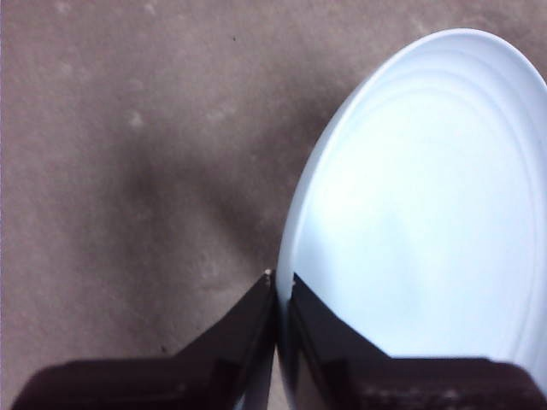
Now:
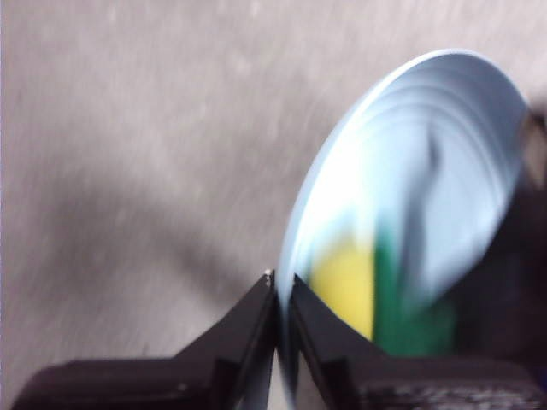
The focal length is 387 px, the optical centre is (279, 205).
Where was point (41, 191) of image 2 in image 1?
[253, 120]
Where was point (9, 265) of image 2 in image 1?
[230, 175]
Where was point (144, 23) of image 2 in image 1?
out of view
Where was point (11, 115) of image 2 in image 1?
[231, 53]
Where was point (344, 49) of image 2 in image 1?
[527, 18]
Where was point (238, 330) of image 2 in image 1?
on the gripper
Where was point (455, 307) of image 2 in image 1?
out of view
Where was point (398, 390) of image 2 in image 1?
on the gripper
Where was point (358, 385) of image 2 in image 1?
on the gripper
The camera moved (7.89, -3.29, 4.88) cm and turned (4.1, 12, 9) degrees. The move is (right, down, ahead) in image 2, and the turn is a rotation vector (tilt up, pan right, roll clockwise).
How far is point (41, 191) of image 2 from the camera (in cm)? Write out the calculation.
Match in image 1: (253, 120)
Lens distortion: small
Without the rotation = (253, 120) rotated by (-4.1, -12, -9) degrees = (159, 158)
Disparity in x = 159 − 41 = 118 px
Pixels from centre = 159 − 279 = -120 px
Depth = (focal length × move right − pixels from centre × move ahead) ÷ disparity = (387 × 7.89 − (-120) × 4.88) ÷ 118 = (3053.43 − (-585.6)) ÷ 118 = 3639.03 ÷ 118 = 30.8 cm
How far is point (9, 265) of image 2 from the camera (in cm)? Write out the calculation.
Match in image 1: (230, 175)
Lens distortion: small
Without the rotation = (230, 175) rotated by (-4.1, -12, -9) degrees = (142, 217)
Disparity in x = 142 − 9 = 133 px
Pixels from centre = 142 − 279 = -137 px
Depth = (focal length × move right − pixels from centre × move ahead) ÷ disparity = (387 × 7.89 − (-137) × 4.88) ÷ 133 = (3053.43 − (-668.56)) ÷ 133 = 3721.99 ÷ 133 = 28.0 cm
